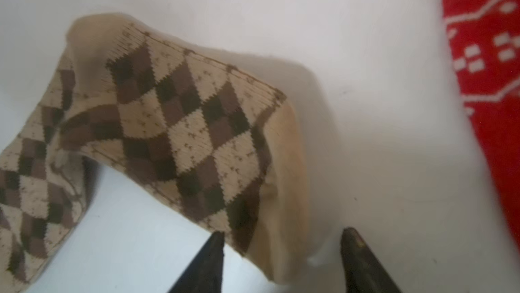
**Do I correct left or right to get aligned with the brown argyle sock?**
Left.

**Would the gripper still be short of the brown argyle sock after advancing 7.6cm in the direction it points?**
No.

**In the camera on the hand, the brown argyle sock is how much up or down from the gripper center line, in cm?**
Up by 3.7cm.

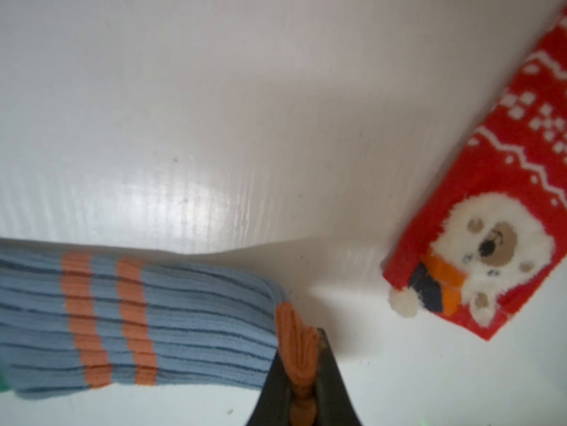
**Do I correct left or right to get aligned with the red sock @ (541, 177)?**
Right.

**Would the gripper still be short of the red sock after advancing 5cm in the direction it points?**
No.

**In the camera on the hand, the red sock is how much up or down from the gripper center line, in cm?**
Up by 5.6cm.

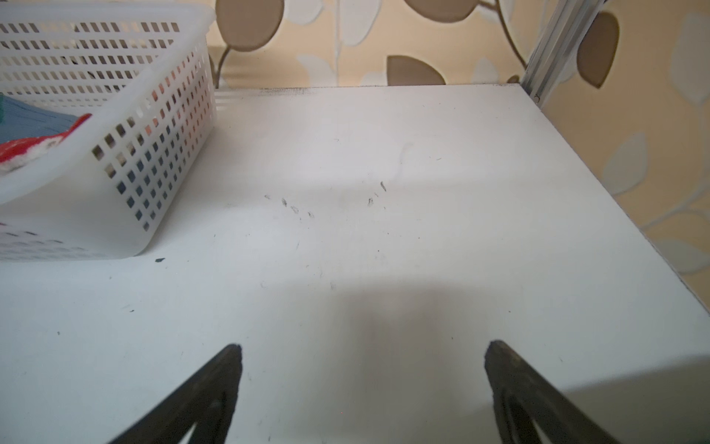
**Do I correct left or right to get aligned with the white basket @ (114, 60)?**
Left.

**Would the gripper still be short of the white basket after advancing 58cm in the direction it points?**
No.

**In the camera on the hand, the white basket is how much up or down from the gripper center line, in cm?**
Up by 11.2cm.

